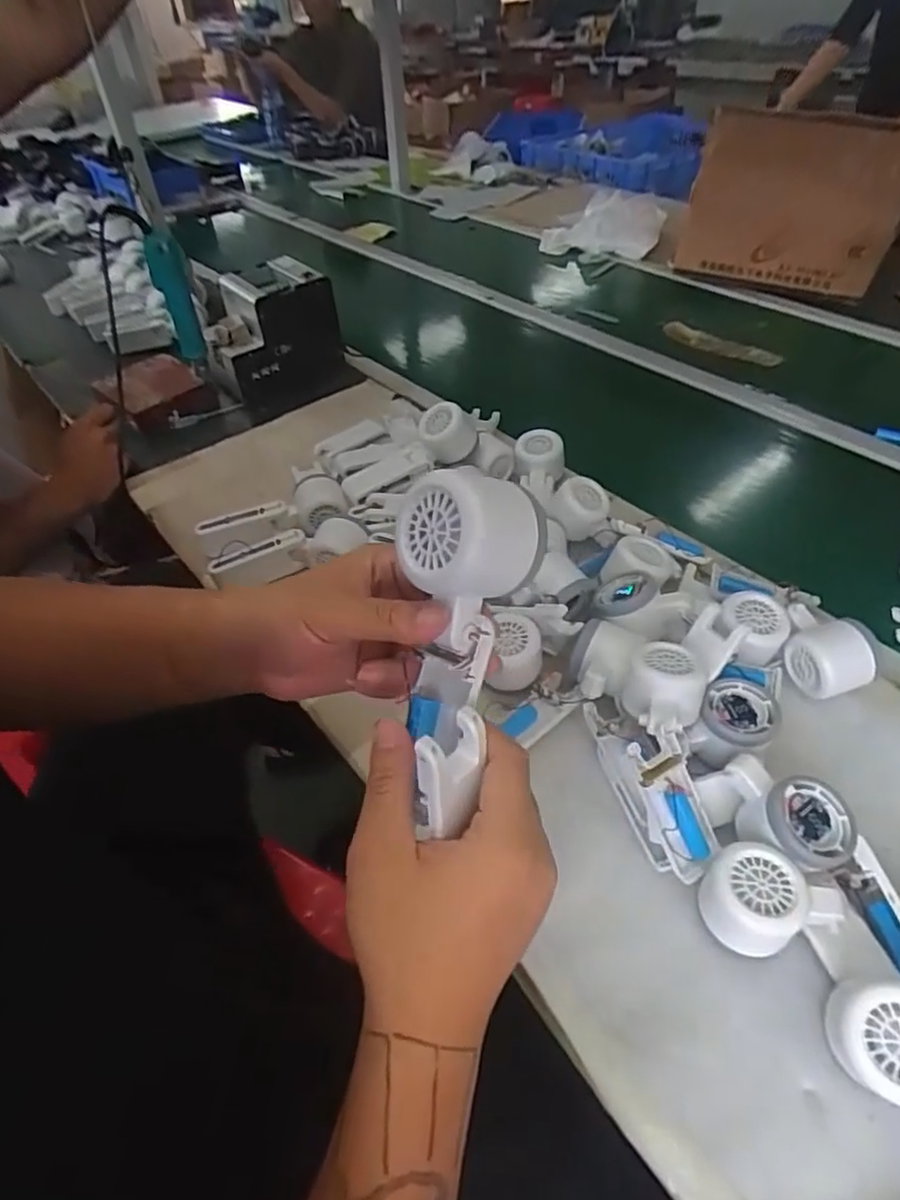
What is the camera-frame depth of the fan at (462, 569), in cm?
30.6
